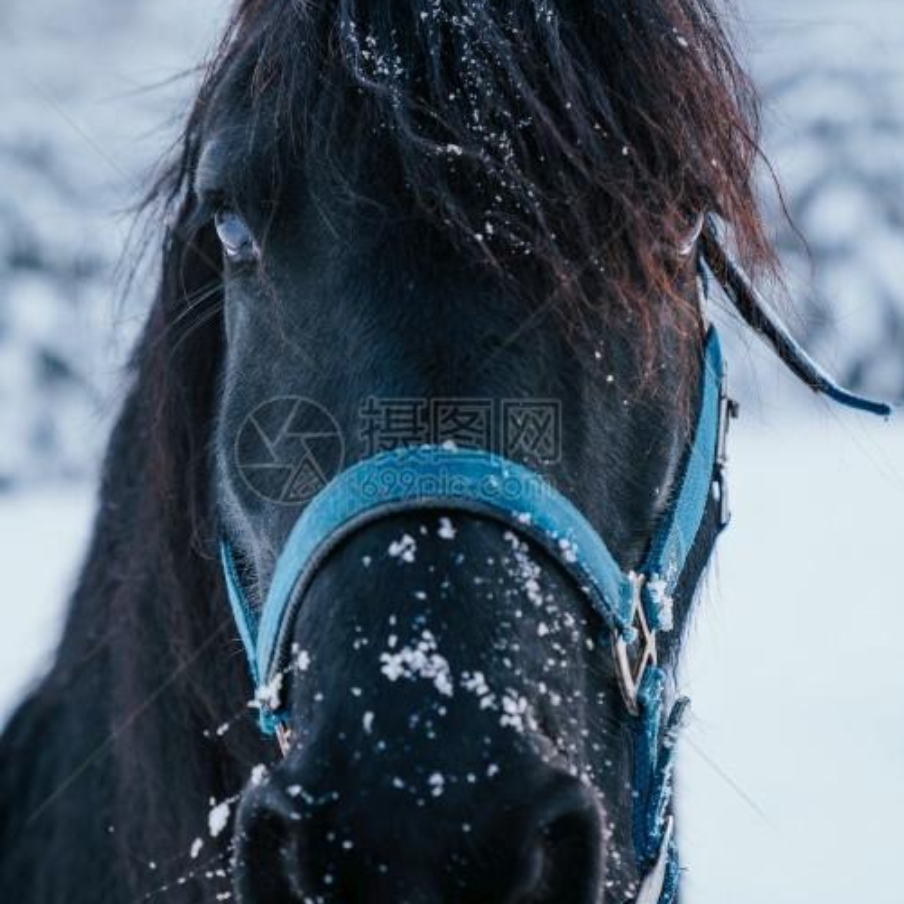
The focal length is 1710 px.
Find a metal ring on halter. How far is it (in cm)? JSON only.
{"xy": [643, 650], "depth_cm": 72.2}
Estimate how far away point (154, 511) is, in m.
0.825
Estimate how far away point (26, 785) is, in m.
0.884
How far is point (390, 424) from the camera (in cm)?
67.3
